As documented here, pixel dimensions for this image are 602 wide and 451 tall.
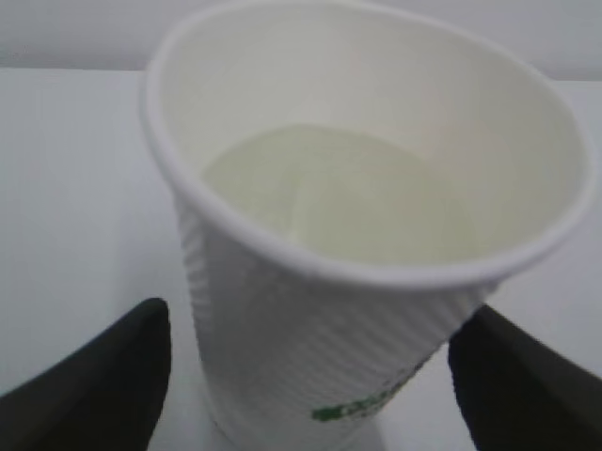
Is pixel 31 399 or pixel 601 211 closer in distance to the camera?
pixel 31 399

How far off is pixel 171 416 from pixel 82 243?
81 millimetres

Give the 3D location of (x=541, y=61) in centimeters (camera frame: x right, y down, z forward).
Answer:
(21.3, -13.2, 41.5)

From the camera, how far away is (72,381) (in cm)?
7.9

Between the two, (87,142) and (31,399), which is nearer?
(31,399)

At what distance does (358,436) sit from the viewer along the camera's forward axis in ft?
0.476

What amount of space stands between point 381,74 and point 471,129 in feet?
0.086

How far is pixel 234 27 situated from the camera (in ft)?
0.329

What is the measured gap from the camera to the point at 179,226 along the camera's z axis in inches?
7.83

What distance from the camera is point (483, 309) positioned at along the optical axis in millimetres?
109

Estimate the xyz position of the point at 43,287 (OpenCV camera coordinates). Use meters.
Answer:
(-0.092, 0.028, 0.166)

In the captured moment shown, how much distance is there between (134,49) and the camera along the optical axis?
0.317 metres

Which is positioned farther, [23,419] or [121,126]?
[121,126]

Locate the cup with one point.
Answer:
[310,282]

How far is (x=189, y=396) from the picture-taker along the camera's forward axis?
0.478ft

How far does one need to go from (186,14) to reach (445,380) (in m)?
0.271

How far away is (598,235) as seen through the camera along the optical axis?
24.1 cm

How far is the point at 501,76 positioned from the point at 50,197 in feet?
0.593
